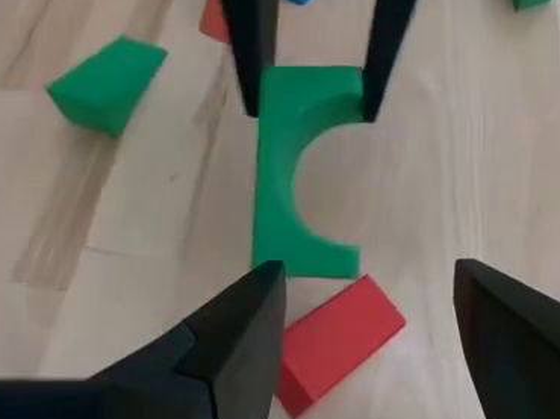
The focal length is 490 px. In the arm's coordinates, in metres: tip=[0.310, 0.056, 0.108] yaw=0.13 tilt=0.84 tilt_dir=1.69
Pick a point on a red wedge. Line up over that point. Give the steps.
Red wedge: at (338, 341)
Where the gripper would land: (348, 355)
Error right in the image ≈ -0.003 m
Error up in the image ≈ 0.005 m
Image right, in the arm's axes = (cos(yaw), sin(yaw)) = (cos(0.13), sin(0.13)) = (0.992, 0.130)
Image up, in the arm's axes = (-sin(yaw), cos(yaw)) = (-0.130, 0.992)
Move = error right * image right + error up * image up = -0.003 * (0.992, 0.130) + 0.005 * (-0.130, 0.992) = (-0.004, 0.005) m
New position = tip + move = (0.310, 0.056) + (-0.004, 0.005) = (0.306, 0.061) m
Length of the move = sqrt((-0.004)^2 + 0.005^2) = 0.006 m
Already lined up (within 0.02 m)? 0.006 < 0.02, so yes
